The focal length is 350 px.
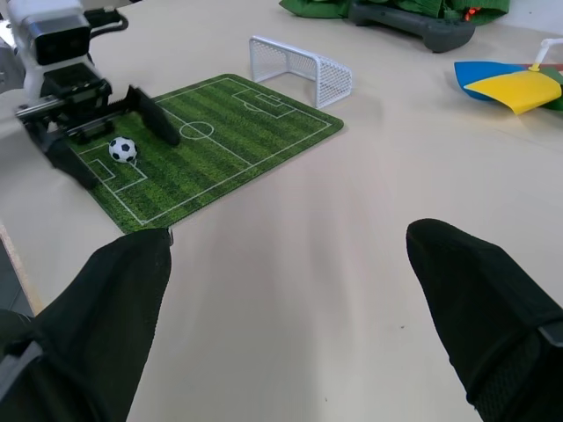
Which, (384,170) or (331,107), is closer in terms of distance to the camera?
(384,170)

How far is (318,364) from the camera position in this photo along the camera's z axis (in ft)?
0.563

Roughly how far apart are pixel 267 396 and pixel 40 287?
0.154 m

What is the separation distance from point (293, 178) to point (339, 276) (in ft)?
0.342

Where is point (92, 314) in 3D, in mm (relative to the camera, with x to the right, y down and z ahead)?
(-33, 19, 62)

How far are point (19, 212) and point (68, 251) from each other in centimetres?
6.8

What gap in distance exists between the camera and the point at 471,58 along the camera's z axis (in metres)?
0.490

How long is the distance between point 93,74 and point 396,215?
275mm

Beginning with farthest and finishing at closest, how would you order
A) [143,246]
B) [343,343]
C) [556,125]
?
[556,125] → [343,343] → [143,246]

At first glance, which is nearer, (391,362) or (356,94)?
(391,362)

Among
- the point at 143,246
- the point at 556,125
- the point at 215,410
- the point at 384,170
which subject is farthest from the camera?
the point at 556,125

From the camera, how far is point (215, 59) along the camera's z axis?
500 mm

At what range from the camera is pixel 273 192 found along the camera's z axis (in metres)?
0.274

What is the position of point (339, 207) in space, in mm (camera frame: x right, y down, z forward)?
(48, -1, 259)

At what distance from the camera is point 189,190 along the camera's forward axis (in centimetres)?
27.5

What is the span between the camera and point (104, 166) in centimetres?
30.1

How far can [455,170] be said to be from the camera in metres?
0.291

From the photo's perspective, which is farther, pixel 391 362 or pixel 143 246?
pixel 391 362

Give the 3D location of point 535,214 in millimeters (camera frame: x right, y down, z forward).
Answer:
(187, 4, 246)

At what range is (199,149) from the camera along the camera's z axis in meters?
0.319

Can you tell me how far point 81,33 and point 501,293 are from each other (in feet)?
1.046

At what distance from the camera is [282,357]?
0.573 feet

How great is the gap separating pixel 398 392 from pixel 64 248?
0.726 ft
